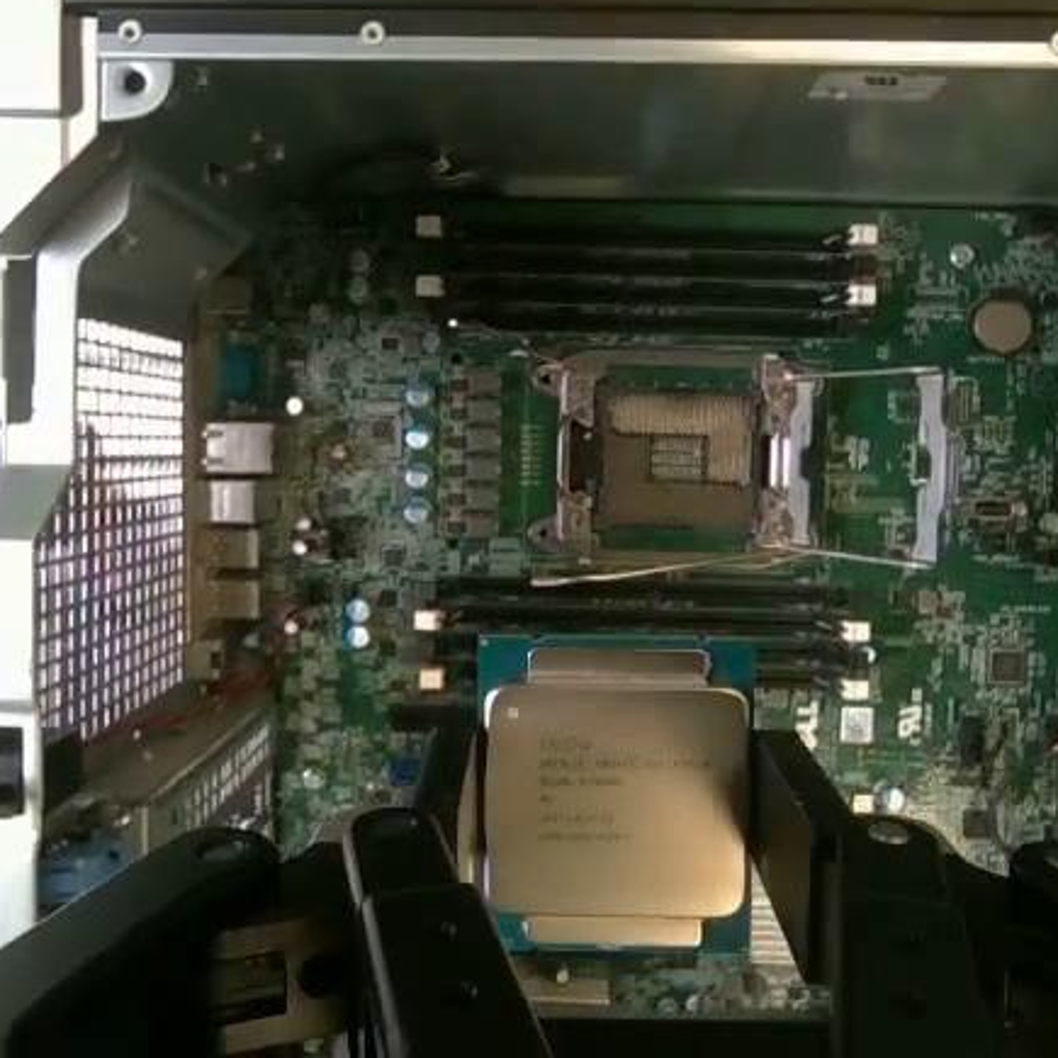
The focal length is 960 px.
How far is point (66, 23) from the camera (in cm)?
19.6
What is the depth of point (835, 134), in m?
0.261
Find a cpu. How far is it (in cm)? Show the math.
Location: (618, 803)
Edge pixels: (607, 948), (611, 641)
Span in the image = sqrt((611 - 607)^2 + (948 - 641)^2) = 307 px
True span: about 4.3 cm
Distance = focal length * true span / span in the image = 960 * 4.3 / 307 = 13.4 cm
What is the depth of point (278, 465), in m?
0.330
